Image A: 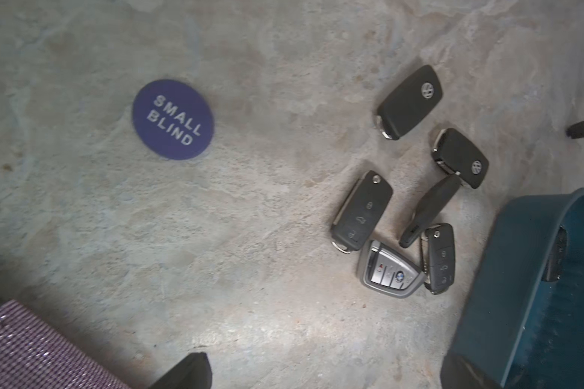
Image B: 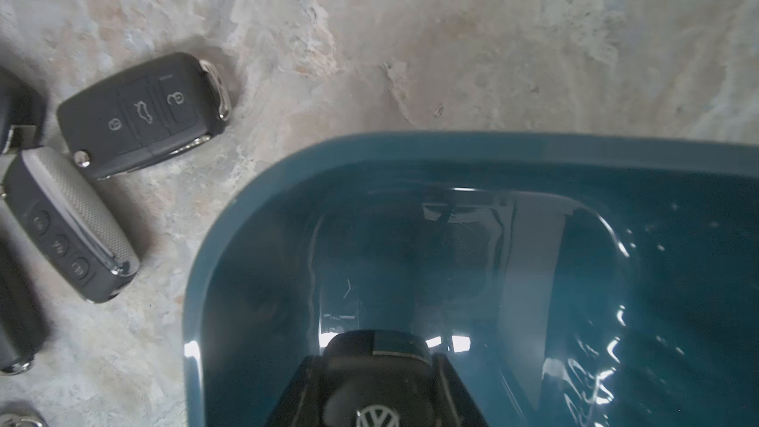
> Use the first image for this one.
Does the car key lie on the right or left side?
right
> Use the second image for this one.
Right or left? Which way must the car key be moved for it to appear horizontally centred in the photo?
right
